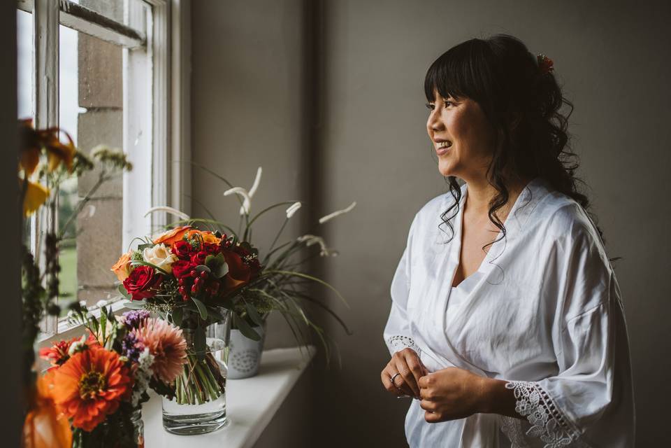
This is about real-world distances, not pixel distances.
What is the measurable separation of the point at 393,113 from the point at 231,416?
113 cm

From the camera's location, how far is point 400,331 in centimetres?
140

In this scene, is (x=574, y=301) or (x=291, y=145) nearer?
(x=574, y=301)

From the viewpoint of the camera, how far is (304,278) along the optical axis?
192 centimetres

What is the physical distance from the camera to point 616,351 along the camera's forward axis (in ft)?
3.39

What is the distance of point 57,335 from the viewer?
45.2 inches

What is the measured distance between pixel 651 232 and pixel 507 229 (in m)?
0.81

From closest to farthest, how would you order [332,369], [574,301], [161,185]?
[574,301]
[161,185]
[332,369]

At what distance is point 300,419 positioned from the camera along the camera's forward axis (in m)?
1.81

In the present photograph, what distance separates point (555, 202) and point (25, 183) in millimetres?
995

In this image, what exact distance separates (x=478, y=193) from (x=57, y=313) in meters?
0.99

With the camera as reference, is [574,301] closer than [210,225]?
Yes

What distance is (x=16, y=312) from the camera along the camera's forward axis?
547 mm

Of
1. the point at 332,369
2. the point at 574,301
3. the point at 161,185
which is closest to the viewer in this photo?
the point at 574,301

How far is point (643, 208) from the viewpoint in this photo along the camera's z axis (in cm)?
167

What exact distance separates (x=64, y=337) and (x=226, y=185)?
28.3 inches

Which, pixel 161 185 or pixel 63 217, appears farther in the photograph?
pixel 161 185

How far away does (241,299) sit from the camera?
121 cm

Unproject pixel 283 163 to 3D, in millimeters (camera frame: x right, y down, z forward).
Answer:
(-183, -212, 1807)

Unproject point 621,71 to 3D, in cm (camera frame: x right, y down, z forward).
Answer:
(92, -49, 166)

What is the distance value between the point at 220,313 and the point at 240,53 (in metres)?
1.00

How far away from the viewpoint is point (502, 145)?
1.18 meters

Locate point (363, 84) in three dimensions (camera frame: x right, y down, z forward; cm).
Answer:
(10, -50, 185)
